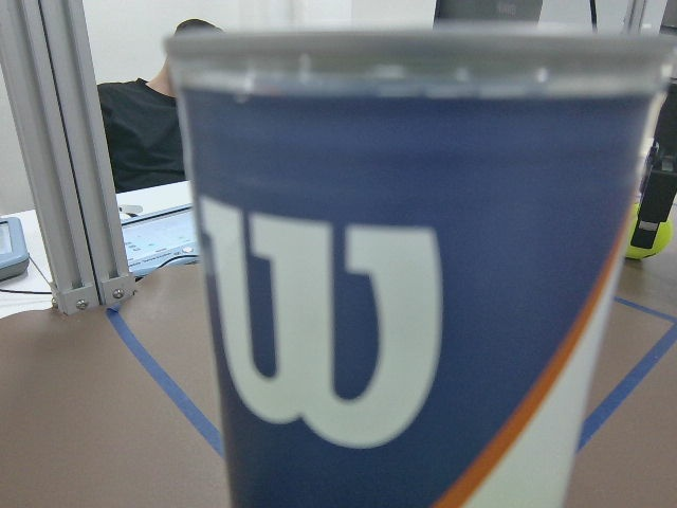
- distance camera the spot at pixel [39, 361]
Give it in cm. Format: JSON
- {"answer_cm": 39.0}
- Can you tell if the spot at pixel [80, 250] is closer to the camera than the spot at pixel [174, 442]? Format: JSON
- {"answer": false}
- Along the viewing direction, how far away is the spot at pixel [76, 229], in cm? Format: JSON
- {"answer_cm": 42.6}
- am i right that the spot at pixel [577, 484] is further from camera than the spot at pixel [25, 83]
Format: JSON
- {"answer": false}
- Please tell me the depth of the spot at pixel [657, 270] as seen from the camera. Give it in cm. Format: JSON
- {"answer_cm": 55.7}
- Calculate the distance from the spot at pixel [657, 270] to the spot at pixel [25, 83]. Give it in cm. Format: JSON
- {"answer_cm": 64.6}
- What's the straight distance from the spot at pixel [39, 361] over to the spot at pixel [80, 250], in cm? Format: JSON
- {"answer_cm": 10.0}
